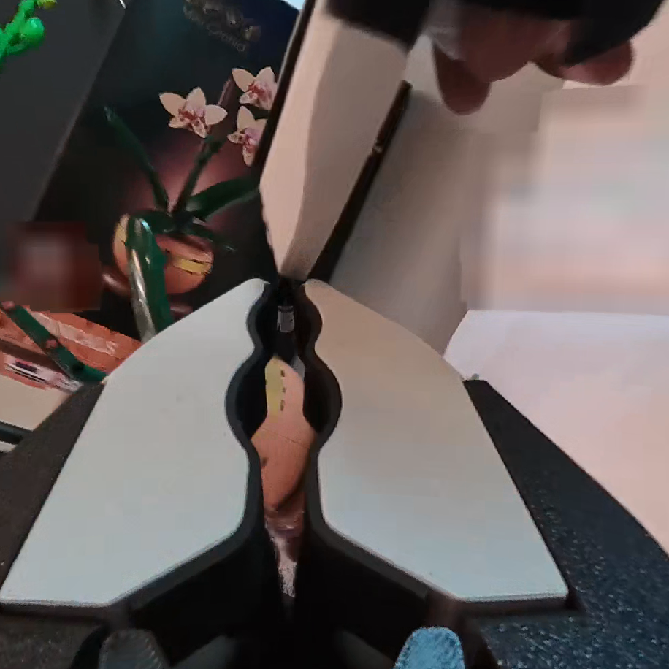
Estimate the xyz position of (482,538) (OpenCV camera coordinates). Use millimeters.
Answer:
(17, 24, 73)

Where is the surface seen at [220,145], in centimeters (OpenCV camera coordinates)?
(-7.6, -12.0, 36.7)

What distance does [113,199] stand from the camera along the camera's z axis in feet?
1.137

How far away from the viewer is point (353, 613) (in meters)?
0.073

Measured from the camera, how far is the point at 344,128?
0.100 m

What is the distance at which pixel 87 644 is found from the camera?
0.059 metres

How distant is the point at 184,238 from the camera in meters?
0.366

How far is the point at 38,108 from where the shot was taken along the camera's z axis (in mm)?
436

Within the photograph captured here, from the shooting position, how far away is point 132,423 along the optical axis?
0.281 ft

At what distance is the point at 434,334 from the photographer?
0.275 meters

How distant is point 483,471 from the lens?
0.082m
